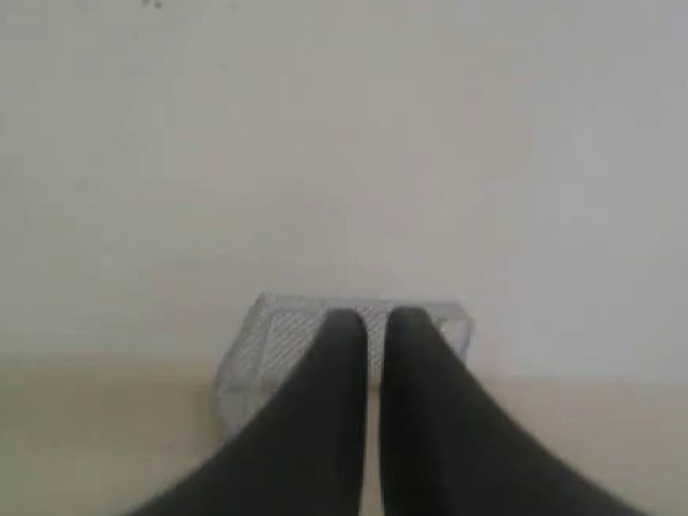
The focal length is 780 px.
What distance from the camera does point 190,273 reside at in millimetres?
723

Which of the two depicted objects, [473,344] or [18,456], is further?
[473,344]

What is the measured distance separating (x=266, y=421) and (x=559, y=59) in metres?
0.691

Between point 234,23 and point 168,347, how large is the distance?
308mm

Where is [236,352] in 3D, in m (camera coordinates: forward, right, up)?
(0.719, -0.096, -0.084)

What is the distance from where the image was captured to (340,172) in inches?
28.17

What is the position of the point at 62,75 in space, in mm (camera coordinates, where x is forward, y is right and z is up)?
(624, -222, 145)

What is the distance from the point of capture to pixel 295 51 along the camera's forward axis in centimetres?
65.6

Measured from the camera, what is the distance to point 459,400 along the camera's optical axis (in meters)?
0.088

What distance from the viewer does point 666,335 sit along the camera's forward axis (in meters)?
0.908

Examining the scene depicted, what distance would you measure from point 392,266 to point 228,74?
25.0 cm

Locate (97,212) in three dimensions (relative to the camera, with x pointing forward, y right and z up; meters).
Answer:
(0.677, -0.209, 0.039)

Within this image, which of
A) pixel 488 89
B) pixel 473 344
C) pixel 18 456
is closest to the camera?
pixel 18 456

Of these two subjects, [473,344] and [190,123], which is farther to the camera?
[473,344]

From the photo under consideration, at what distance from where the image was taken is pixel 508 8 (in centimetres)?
67.8

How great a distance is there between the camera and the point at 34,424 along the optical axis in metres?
0.635

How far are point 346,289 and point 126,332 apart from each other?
0.677ft

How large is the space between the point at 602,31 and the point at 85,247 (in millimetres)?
504

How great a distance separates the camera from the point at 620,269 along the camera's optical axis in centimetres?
84.5

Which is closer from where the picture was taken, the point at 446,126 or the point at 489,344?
the point at 446,126

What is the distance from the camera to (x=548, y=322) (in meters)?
0.858

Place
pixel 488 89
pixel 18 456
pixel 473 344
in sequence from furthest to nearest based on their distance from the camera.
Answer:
pixel 473 344 > pixel 488 89 > pixel 18 456

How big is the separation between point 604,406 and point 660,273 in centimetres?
16.0
